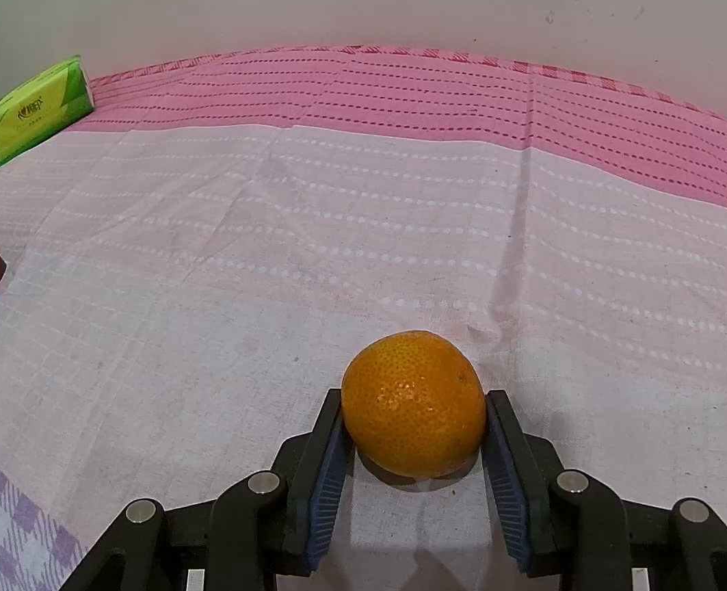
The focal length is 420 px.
Prompt: Taking depth into account, what's the distance between the tangerine located at x=414, y=403 and the tablecloth located at x=349, y=212? Use mm. Format: JSON
Response: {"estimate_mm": 114}

Prompt: Taking depth into account, what's the distance between the spot at pixel x=169, y=260 and the spot at pixel x=370, y=54? Use mm. Format: JSON
Response: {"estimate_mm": 252}

Prompt: Taking depth into account, what's the distance between the spot at pixel x=250, y=143 and the spot at pixel x=354, y=103? Use mm. Format: JSON
Response: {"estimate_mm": 76}

Prompt: Taking depth into account, what's the distance between the spot at pixel x=500, y=542 and the spot at pixel x=280, y=558? Use mm. Format: JSON
Response: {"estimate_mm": 63}

